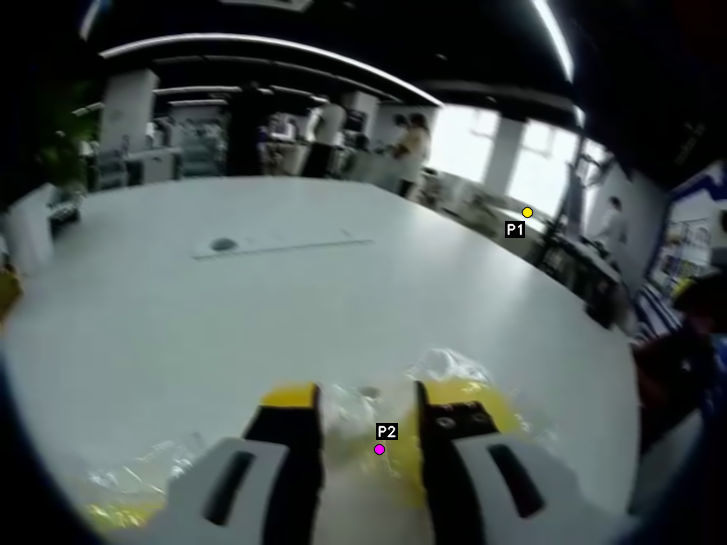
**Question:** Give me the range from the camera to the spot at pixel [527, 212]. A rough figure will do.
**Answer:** Roughly 3.6 m.

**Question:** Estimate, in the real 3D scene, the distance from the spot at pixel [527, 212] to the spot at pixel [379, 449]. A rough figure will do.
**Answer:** 4.7 m or so.

